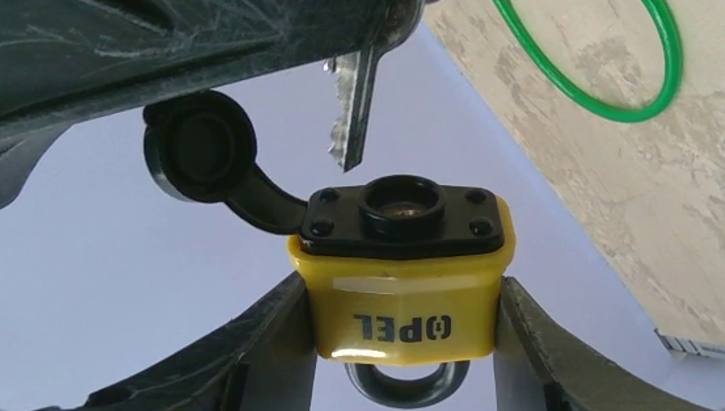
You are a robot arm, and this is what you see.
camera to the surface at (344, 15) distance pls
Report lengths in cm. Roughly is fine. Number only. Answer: 9
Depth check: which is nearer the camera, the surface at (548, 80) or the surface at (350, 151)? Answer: surface at (350, 151)
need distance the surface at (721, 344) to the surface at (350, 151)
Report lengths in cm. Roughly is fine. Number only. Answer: 75
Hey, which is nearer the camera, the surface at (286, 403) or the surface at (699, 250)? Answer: surface at (286, 403)
